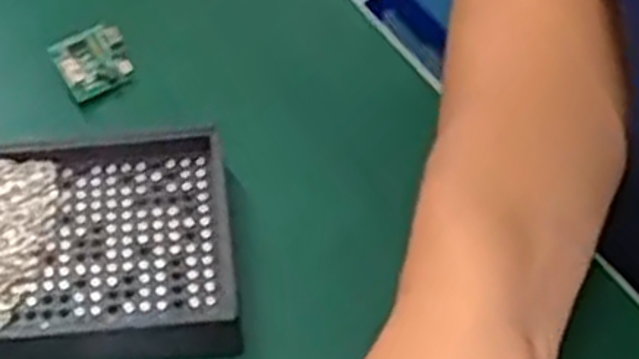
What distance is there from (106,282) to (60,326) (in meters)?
0.024

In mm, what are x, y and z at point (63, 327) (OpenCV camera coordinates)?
(-90, 52, 384)

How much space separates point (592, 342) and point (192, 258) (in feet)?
0.460

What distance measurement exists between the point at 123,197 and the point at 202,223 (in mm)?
34

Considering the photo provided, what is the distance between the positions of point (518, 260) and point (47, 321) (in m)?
0.168

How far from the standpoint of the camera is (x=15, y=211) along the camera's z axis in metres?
0.412

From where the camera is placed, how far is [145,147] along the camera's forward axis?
43.5cm

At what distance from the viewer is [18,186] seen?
0.420 metres

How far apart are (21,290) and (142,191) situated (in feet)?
0.205

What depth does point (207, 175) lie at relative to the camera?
0.427 metres

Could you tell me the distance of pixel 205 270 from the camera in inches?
15.87

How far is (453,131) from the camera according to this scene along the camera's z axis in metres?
0.376

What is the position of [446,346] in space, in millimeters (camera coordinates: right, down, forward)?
(32, 43, 295)

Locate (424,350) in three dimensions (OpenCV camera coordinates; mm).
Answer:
(27, 45, 296)

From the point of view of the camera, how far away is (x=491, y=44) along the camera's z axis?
0.403 meters

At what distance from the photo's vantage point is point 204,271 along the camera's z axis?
403 millimetres

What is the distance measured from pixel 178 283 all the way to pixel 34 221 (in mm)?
62

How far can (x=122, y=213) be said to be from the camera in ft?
1.375
